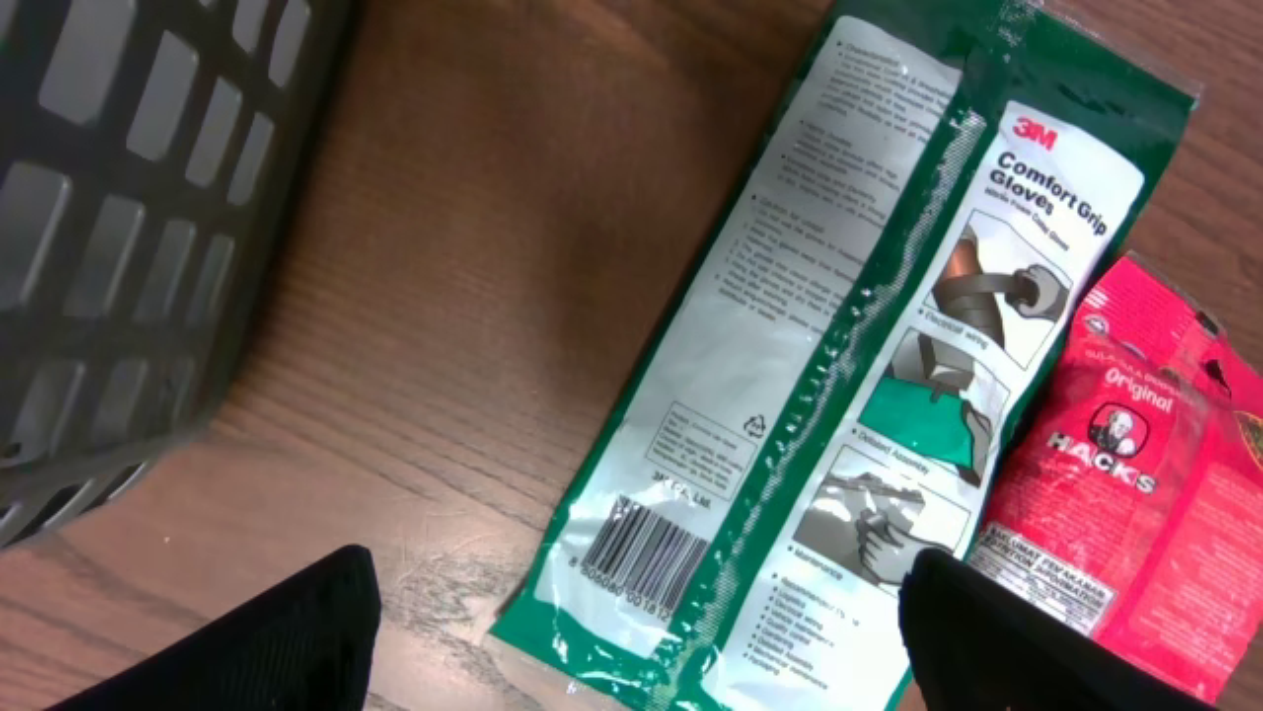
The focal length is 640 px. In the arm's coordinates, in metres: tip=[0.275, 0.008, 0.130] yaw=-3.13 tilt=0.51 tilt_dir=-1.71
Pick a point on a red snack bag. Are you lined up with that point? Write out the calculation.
Red snack bag: pixel (1119, 542)
Spot straight below the gripper: (600, 471)
Error right in the picture ≈ 0.174 m
Error up in the picture ≈ -0.020 m
Picture right, in the arm's axes = (cos(yaw), sin(yaw)) = (cos(-3.13), sin(-3.13)) = (-1.000, -0.012)
Picture up, in the arm's axes = (-sin(yaw), cos(yaw)) = (0.012, -1.000)
Move = error right × picture right + error up × picture up = 0.174 × (-1.000, -0.012) + (-0.020) × (0.012, -1.000) = (-0.174, 0.018) m
Target = tip + move = (0.275, 0.008) + (-0.174, 0.018) = (0.101, 0.026) m
Distance to move = √((-0.174)² + 0.018²) = 0.175 m
Lined up (within 0.02 m)? 0.175 ≥ 0.02, so no
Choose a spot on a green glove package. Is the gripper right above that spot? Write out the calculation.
Green glove package: pixel (971, 139)
Spot straight below the gripper: (600, 471)
Error right in the picture ≈ 0.132 m
Error up in the picture ≈ 0.121 m
Picture right, in the arm's axes = (cos(yaw), sin(yaw)) = (cos(-3.13), sin(-3.13)) = (-1.000, -0.012)
Picture up, in the arm's axes = (-sin(yaw), cos(yaw)) = (0.012, -1.000)
Move = error right × picture right + error up × picture up = 0.132 × (-1.000, -0.012) + 0.121 × (0.012, -1.000) = (-0.131, -0.123) m
Target = tip + move = (0.275, 0.008) + (-0.131, -0.123) = (0.144, -0.115) m
Distance to move = √((-0.131)² + (-0.123)²) = 0.180 m
Lined up (within 0.02 m)? 0.180 ≥ 0.02, so no
